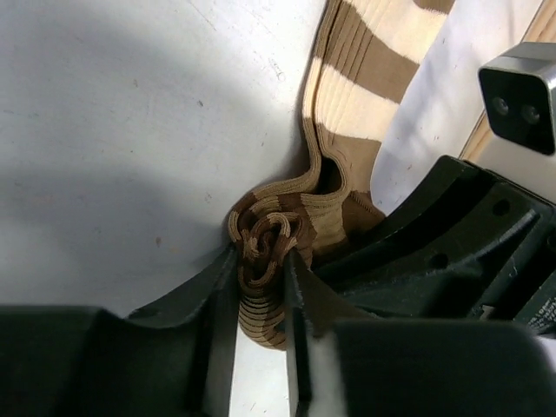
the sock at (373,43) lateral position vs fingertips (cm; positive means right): +4.9
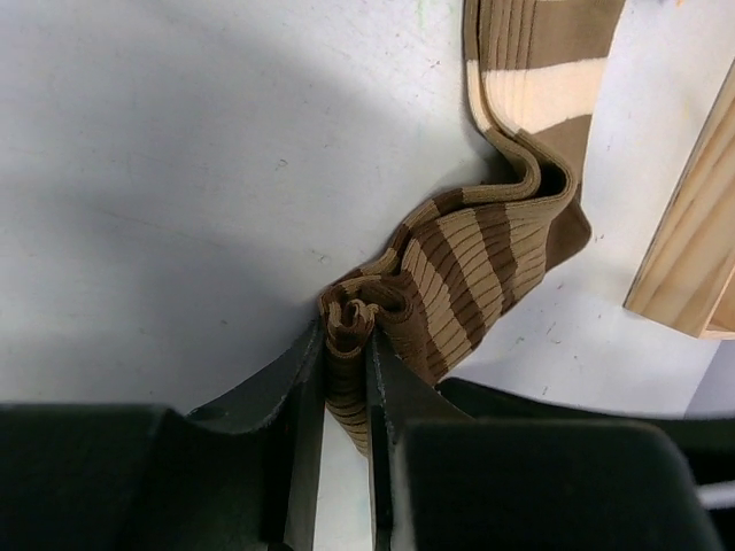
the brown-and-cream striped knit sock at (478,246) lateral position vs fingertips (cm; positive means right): +4.8
